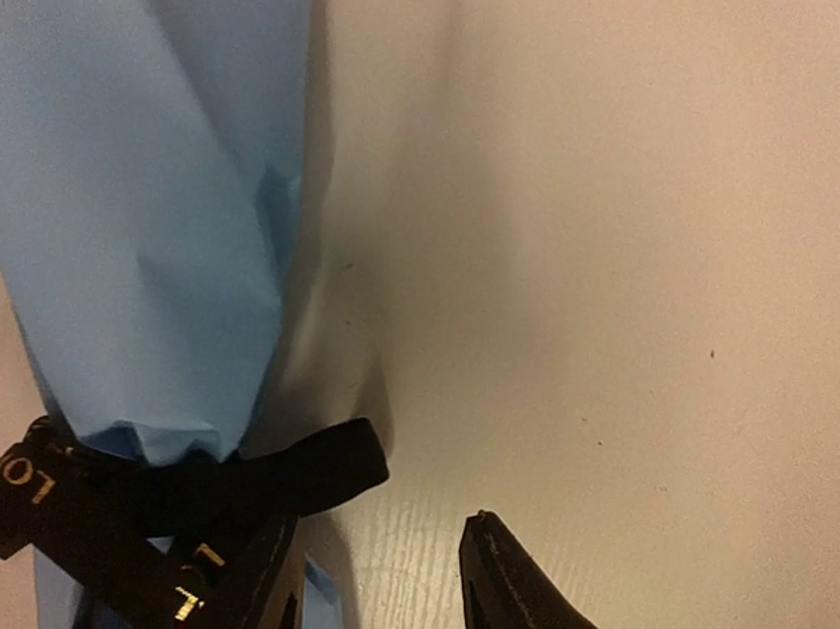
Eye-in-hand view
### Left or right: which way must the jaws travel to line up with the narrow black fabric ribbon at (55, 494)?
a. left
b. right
a

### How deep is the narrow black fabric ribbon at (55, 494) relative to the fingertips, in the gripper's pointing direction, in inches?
0.5 in

